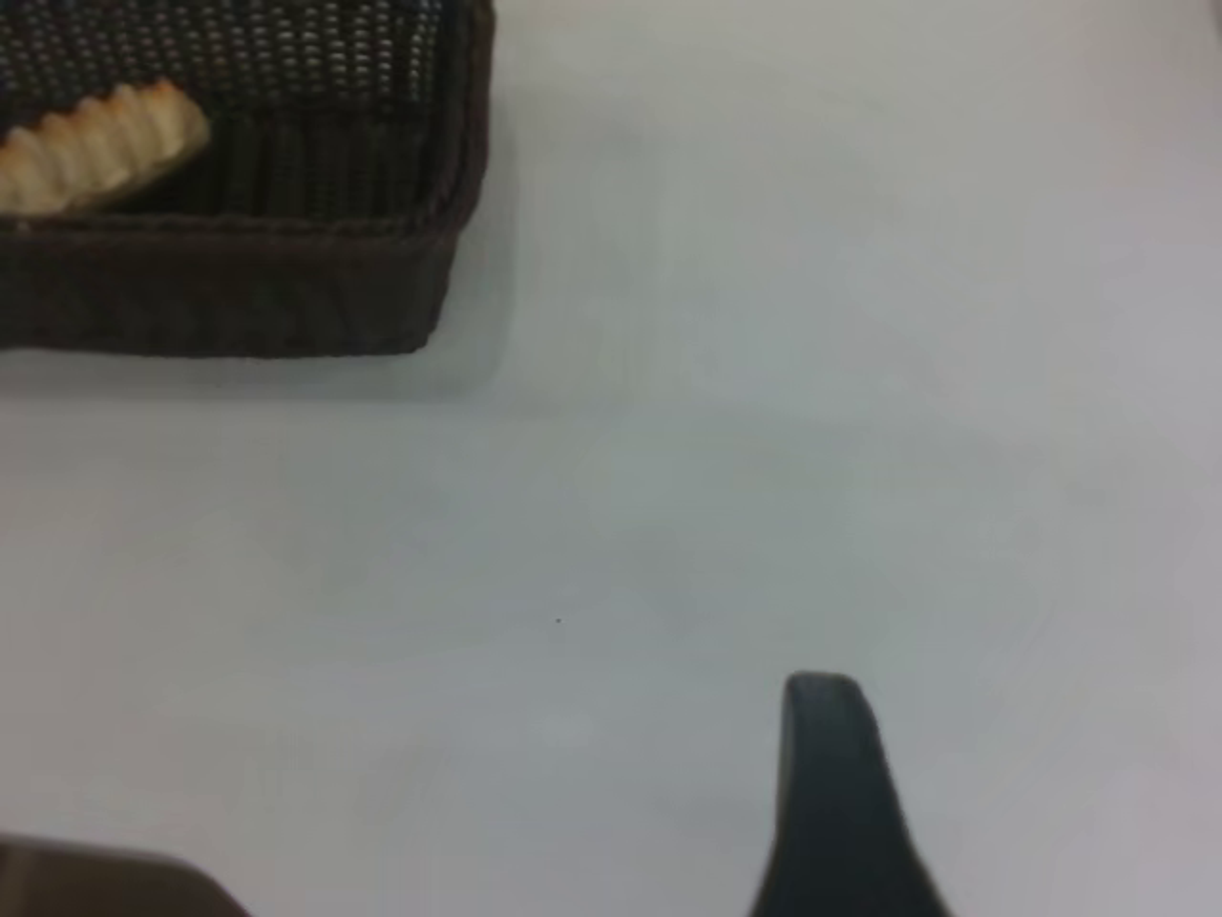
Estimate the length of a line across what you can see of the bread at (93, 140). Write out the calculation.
Physical span ≈ 5.4 cm
Edge pixels: (79, 102), (117, 200)
Apparent span = sqrt((117 - 79)^2 + (200 - 102)^2) = 105 px
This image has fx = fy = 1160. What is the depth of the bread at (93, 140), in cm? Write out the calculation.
Depth = focal length * physical span / apparent span = 1160 * 5.4 / 105 = 59.7 cm
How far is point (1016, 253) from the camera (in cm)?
61.8
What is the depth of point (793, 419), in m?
0.559
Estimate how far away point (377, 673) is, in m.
0.485
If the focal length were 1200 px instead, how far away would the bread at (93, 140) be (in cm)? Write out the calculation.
Depth = focal length * physical span / apparent span = 1200 * 5.4 / 105 = 61.7 cm
